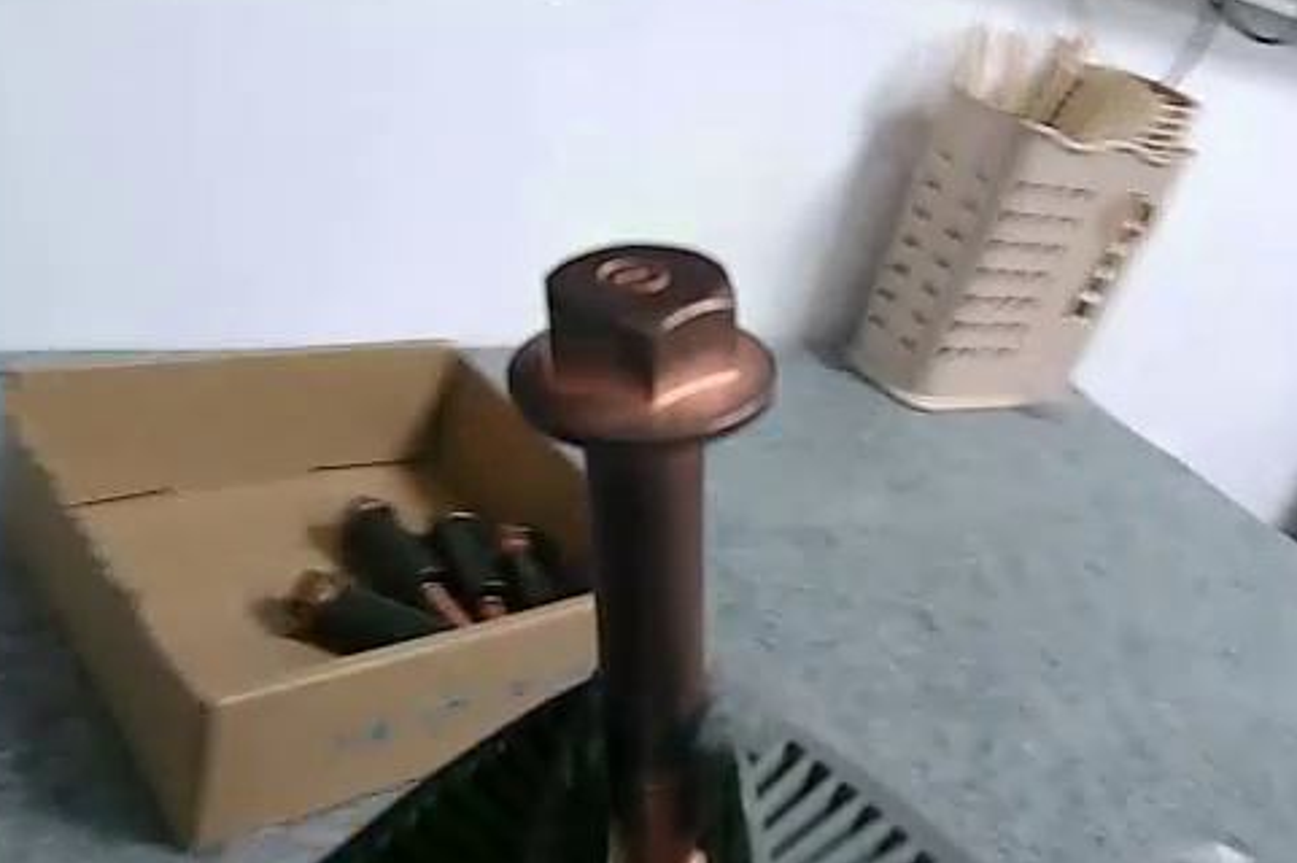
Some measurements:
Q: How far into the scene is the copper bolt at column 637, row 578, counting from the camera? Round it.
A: I'd estimate 11cm.
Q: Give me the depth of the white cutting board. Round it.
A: I can't tell, because I don't see any white cutting board.
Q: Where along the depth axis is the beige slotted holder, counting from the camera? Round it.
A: 62cm or so.
